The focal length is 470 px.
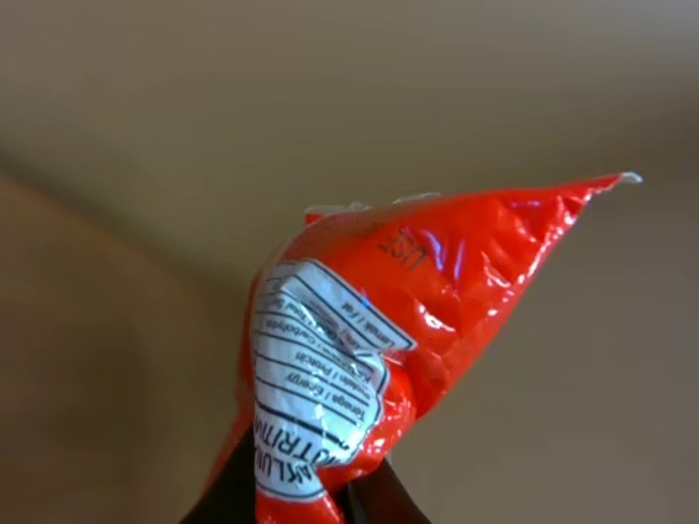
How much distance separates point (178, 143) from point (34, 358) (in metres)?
0.142

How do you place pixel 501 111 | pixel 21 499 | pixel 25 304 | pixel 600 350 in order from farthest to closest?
pixel 600 350 > pixel 501 111 > pixel 25 304 > pixel 21 499

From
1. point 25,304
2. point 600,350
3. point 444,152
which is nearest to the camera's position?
point 25,304

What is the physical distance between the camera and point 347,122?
1.017 feet

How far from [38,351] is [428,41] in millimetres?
256

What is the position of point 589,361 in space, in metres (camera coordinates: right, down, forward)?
(0.212, 0.089, 0.438)

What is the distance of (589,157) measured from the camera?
45.1 cm

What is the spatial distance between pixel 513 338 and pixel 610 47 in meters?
0.251

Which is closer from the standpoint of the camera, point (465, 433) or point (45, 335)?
point (45, 335)

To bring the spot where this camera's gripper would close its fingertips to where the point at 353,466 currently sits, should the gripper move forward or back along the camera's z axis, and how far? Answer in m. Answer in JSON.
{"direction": "back", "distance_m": 0.028}

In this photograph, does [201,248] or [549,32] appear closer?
[549,32]

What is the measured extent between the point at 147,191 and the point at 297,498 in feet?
0.974

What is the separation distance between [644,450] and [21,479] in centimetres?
45.7

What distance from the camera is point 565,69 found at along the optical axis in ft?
1.065

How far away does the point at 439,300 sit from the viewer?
0.239 feet

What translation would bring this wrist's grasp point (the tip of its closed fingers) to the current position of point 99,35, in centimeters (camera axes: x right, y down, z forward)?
(-9.5, -12.9, 9.2)

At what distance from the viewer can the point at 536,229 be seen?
8.0 centimetres

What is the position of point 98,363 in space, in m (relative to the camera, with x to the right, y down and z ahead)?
(-0.142, 0.057, 0.254)

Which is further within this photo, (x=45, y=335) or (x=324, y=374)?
(x=45, y=335)

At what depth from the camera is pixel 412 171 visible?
411mm

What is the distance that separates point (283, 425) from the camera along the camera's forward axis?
6.3 cm

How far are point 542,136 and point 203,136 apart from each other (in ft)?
0.949

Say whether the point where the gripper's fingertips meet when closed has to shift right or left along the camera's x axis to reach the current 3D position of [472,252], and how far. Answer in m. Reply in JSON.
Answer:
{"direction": "right", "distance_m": 0.027}

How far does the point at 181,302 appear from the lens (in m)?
0.381

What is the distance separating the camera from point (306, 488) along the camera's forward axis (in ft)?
0.203

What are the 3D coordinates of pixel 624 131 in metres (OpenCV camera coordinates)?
(0.233, -0.112, 0.422)

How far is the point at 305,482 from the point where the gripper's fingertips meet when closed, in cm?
3.3
